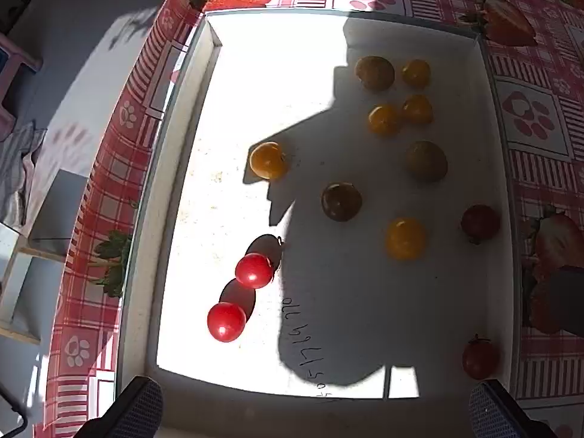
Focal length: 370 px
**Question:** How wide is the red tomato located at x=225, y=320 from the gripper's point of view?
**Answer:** 20 millimeters

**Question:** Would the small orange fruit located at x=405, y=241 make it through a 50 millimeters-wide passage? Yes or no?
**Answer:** yes

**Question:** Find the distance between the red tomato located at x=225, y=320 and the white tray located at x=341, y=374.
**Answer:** 69 millimeters

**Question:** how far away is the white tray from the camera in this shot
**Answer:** 197 millimeters

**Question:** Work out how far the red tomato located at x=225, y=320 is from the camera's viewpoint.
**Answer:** 187 millimeters

